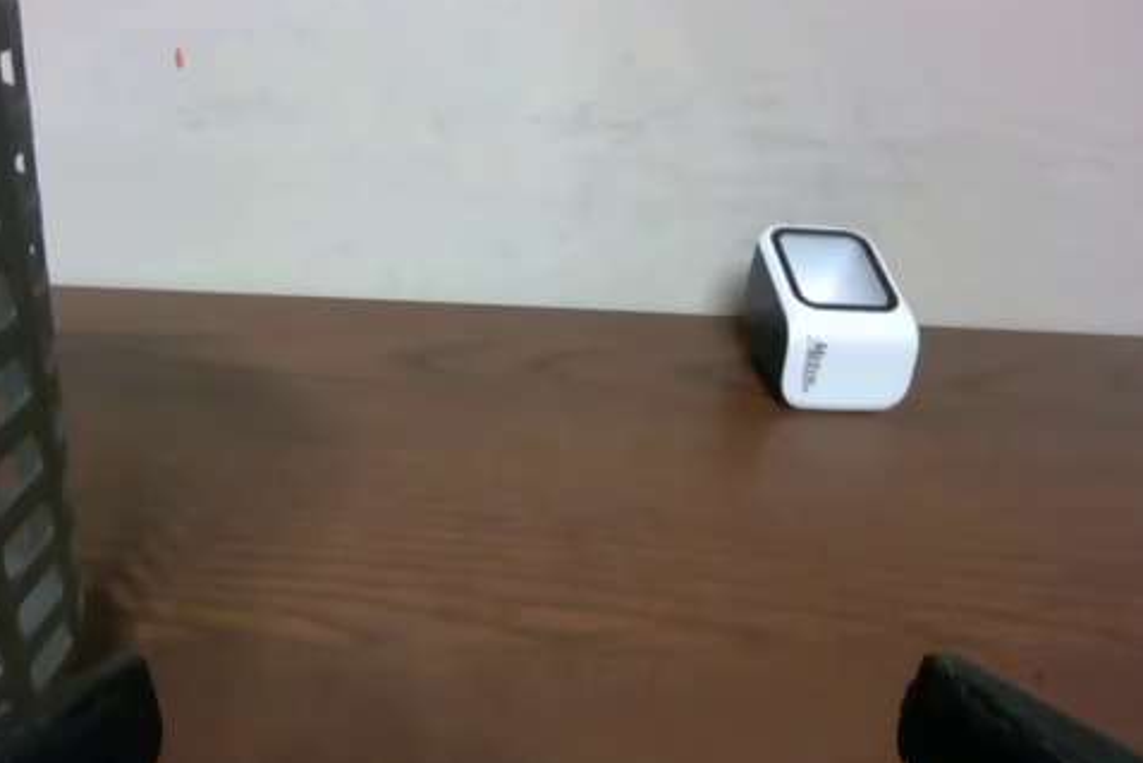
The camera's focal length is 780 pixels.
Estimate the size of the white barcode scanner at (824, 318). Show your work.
Physical size ~ 11.3 cm
Edge pixels: (744, 314), (914, 324)
Apparent size = sqrt((914 - 744)**2 + (324 - 314)**2) = 170 px
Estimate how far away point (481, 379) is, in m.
0.497
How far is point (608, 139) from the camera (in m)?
0.540
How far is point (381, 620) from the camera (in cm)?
31.9
